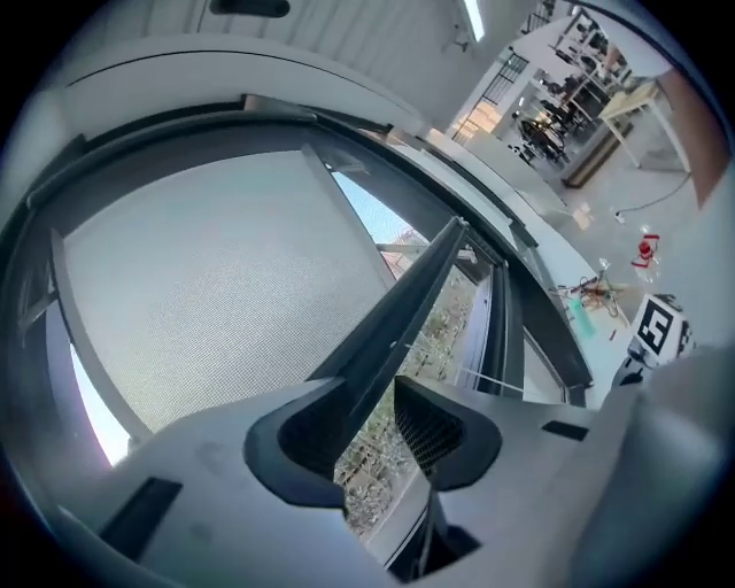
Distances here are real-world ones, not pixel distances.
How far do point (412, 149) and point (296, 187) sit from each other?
1.69m

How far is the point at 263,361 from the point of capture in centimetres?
32.4

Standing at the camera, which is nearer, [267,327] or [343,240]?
[267,327]

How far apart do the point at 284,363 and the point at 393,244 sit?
1.532 ft

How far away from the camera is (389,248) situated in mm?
567

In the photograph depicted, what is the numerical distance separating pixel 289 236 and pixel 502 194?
10.032 ft

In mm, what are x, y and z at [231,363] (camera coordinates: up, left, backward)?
(-143, 283, -280)

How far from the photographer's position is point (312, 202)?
1.623ft

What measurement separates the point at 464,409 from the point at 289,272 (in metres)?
0.44

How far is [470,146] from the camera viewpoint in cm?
192.8

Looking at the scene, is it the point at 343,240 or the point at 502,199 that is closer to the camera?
the point at 343,240

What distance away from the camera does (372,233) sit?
0.57m

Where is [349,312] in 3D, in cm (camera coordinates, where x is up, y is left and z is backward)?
(-5.8, 6.3, -50.0)

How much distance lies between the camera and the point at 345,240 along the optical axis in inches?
21.58

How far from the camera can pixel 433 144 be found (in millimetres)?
2175

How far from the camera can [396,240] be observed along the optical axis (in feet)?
1.80

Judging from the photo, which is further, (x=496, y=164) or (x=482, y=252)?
(x=496, y=164)
